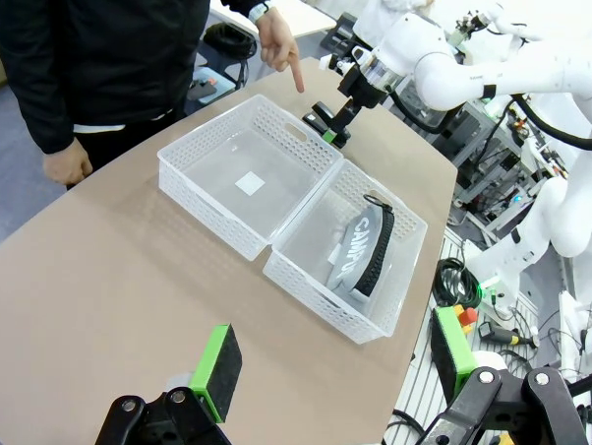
Q1. From the camera, how far is the point at (294, 160), in inches?
A1. about 28.3 inches

Q2. What is the Euclidean distance between the point at (490, 107) and the point at (88, 389), in inches?
A2. about 106.2 inches

Q3. Next, the distance between the point at (294, 160) and the point at (554, 291). Answer in inches.
A3. about 127.8 inches

Q4. What's the z-distance of the point at (554, 291) from the camera, in inches?
A4. about 106.8 inches

Q5. Please determine how far apart the point at (479, 269) and the point at (210, 35) are. Answer in inches.
A5. about 68.9 inches

Q6. What's the z-distance of the point at (479, 269) from the camera, in inches?
A6. about 36.9 inches

